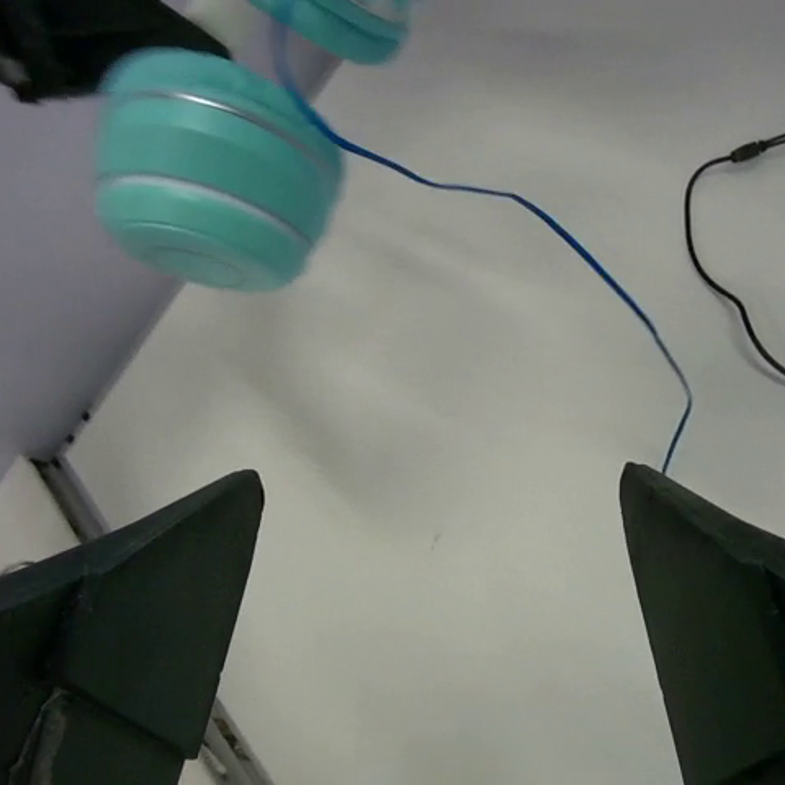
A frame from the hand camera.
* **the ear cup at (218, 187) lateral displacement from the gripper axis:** 7 cm to the left
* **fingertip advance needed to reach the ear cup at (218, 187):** 9 cm
